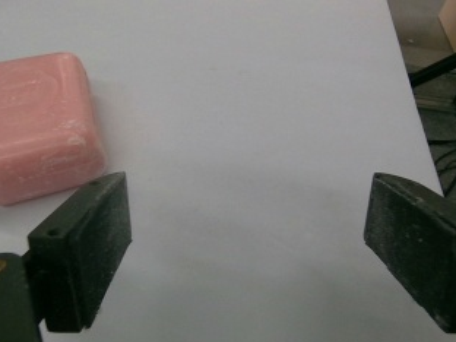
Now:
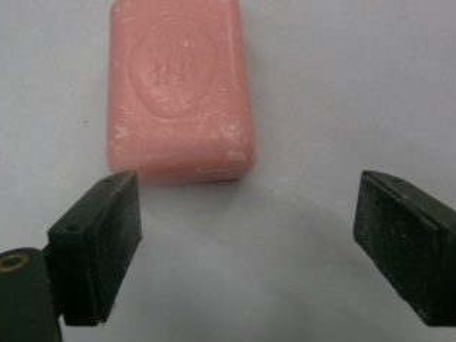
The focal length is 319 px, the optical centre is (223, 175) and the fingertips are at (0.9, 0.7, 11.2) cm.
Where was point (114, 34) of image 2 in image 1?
out of view
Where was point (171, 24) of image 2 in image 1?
[20, 73]
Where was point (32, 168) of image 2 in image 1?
out of view
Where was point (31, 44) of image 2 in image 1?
out of view
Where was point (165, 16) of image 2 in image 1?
[15, 70]
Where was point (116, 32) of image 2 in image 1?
out of view
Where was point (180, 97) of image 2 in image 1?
[25, 112]
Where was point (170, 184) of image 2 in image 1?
[25, 197]
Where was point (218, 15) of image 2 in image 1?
[60, 64]
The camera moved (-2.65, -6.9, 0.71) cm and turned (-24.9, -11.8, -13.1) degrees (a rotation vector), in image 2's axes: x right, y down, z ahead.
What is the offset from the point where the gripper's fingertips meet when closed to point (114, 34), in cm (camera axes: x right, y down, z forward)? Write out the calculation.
Match in image 1: out of view, so can't triangulate
Depth ≈ 12.0 cm
Right of the camera = (x − centre x) × depth ÷ focal length = (114 − 223) × 12.0 ÷ 319 = -4.1 cm
Down from the camera = (y − centre y) × depth ÷ focal length = (34 − 175) × 12.0 ÷ 319 = -5.3 cm
Offset = (right, down, depth) − fingertips = (-4.1, -5.3, 12.0) − (0.9, 0.7, 11.2) = (-5.0, -6.0, 0.8) cm
Between the fingers? no
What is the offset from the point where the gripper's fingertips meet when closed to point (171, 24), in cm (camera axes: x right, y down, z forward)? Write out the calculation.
Match in image 1: (20, 73)
Lens distortion: small
Corrected for the turn = (20, 73) rotated by (24.9, 11.8, 13.1) degrees = (107, -143)
Shift in y = -143 − 24 = -167 px
Pixels from centre = -143 − 175 = -318 px
Depth = (focal length × move down − pixels from centre × move ahead) ÷ shift = (319 × (-6.9) − (-318) × 0.71) ÷ (-167) = (-2201.1 − (-225.78)) ÷ (-167) = -1975.32 ÷ (-167) = 11.8 cm
Right of the camera = (x − centre x) × depth ÷ focal length = (171 − 223) × 11.8 ÷ 319 = -1.9 cm
Down from the camera = (y − centre y) × depth ÷ focal length = (24 − 175) × 11.8 ÷ 319 = -5.6 cm
Offset = (right, down, depth) − fingertips = (-1.9, -5.6, 11.8) − (0.9, 0.7, 11.2) = (-2.8, -6.3, 0.6) cm
Between the fingers? no
